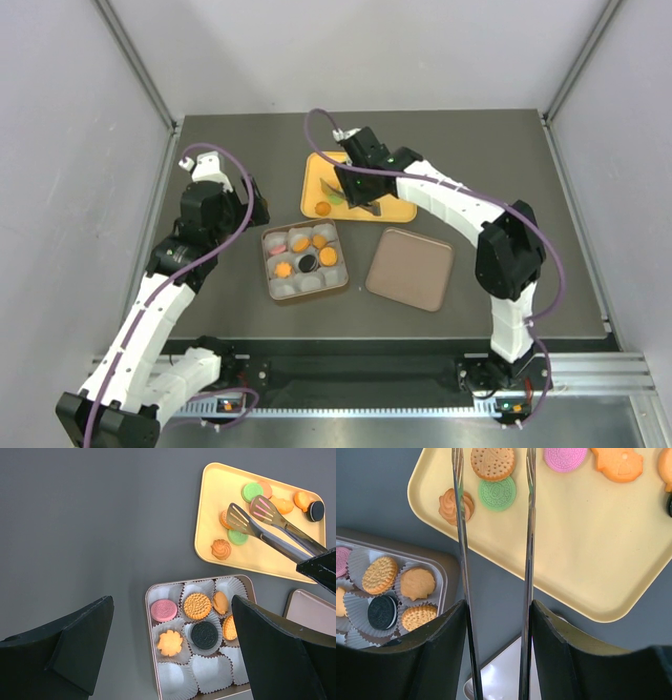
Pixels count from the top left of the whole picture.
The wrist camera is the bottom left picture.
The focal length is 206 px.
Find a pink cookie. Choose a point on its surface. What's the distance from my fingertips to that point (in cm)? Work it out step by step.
Where the fingertips would meet: pixel (171, 601), depth ≈ 14.9 cm
Pink cookie: pixel (164, 610), depth ≈ 33.8 cm
Ahead = object depth − fingertip depth = 33.8 − 14.9 = 18.9 cm
Right of the fingertips ≈ -1.2 cm
Down from the fingertips ≈ 4.0 cm
Total distance = √(ahead² + right² + down²) = √(18.9² + (-1.2)² + 4.0²) = 19.4 cm
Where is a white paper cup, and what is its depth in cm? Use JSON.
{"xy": [210, 671], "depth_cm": 33.9}
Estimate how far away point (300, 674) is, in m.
0.068
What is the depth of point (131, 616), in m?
0.349
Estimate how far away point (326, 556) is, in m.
0.254
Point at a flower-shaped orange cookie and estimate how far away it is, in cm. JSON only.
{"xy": [169, 642], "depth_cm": 34.0}
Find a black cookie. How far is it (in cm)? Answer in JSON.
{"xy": [204, 635], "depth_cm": 34.9}
